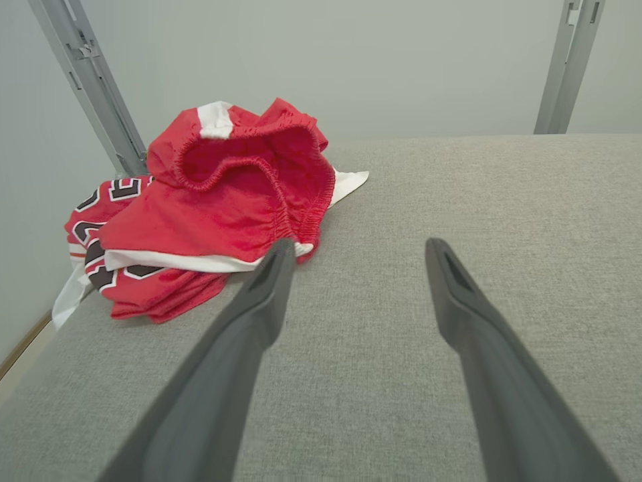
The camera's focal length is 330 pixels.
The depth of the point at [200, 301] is 26.5 cm.
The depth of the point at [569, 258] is 23.4 cm.
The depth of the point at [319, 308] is 24.2 cm.
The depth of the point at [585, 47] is 57.5 cm.
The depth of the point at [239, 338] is 7.2 cm.
